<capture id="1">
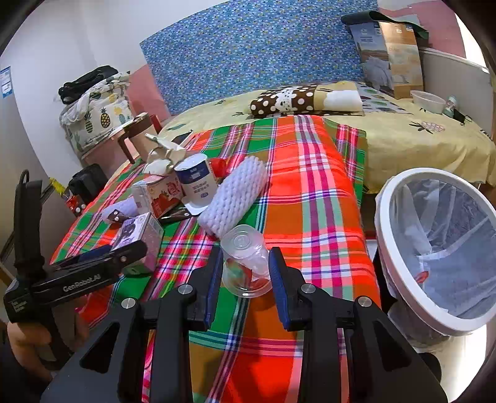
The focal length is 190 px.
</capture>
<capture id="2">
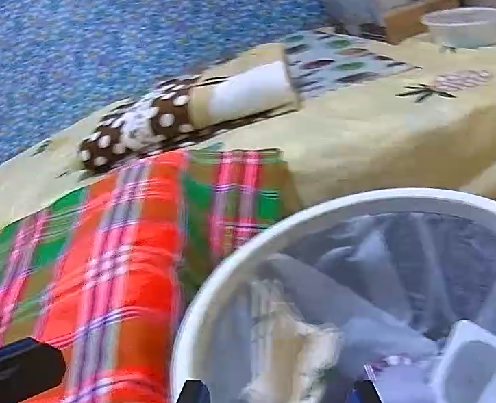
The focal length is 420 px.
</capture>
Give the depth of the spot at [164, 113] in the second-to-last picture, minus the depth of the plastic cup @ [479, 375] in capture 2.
1226 millimeters
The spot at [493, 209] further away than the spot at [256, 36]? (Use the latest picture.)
No
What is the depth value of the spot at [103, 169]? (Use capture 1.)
Around 1053 millimeters
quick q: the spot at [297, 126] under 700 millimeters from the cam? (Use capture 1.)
Yes
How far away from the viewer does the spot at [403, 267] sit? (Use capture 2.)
Around 314 millimeters
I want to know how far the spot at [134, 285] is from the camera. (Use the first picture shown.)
Around 181 millimeters
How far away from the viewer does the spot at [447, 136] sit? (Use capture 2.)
Around 596 millimeters
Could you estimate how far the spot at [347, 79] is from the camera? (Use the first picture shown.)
Around 1025 millimeters
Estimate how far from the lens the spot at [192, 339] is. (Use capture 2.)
Around 242 millimeters
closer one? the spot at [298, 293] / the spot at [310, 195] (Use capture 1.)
The spot at [298, 293]
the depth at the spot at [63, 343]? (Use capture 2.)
Around 284 millimeters
